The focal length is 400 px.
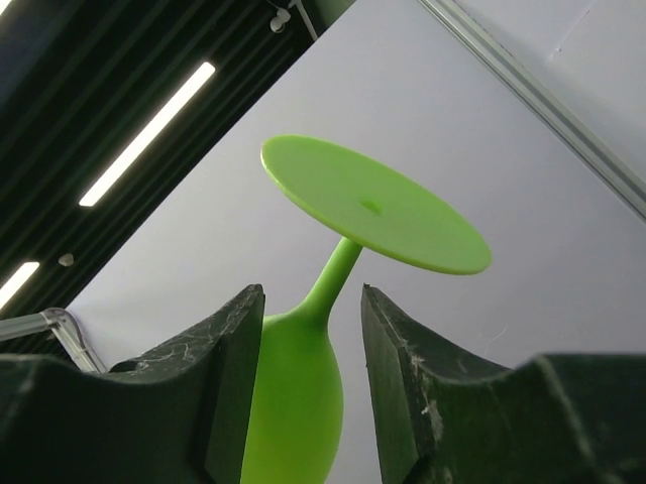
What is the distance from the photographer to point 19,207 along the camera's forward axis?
207.0 centimetres

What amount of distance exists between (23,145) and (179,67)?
0.830 metres

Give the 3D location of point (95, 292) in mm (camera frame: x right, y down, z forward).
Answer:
(-498, 104, 881)

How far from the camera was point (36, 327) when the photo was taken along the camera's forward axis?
33.63 inches

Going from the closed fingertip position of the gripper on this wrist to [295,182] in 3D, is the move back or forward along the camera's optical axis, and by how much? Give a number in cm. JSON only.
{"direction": "back", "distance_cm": 3.9}

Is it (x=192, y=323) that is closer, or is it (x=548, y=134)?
(x=548, y=134)

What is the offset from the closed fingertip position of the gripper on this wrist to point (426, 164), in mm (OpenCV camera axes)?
(197, -164, 559)

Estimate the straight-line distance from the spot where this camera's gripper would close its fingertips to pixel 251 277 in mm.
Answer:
642

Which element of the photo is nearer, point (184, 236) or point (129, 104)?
point (184, 236)

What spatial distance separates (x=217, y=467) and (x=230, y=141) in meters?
0.767

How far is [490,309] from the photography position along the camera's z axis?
0.692 metres

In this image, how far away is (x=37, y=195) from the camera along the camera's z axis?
2.088 meters

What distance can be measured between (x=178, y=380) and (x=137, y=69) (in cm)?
220.1

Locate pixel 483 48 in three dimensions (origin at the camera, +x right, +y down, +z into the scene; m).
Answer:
(0.280, -0.333, 0.662)

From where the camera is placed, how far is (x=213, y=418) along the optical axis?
0.074 m

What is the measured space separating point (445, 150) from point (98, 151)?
2.021 metres

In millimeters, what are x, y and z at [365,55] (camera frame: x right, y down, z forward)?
(89, -351, 726)

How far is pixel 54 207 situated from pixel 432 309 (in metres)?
2.275

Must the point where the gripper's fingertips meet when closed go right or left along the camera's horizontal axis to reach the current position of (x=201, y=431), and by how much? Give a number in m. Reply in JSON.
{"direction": "left", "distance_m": 0.018}

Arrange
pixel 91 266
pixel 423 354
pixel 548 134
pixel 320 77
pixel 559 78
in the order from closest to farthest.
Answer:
1. pixel 423 354
2. pixel 559 78
3. pixel 548 134
4. pixel 320 77
5. pixel 91 266

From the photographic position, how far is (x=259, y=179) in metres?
0.771

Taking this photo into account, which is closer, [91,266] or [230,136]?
[230,136]

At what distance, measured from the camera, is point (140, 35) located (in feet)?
5.927

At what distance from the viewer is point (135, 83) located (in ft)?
6.427

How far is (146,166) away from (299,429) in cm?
256.9

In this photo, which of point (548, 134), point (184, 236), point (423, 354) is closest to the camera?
point (423, 354)

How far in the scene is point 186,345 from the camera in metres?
0.088
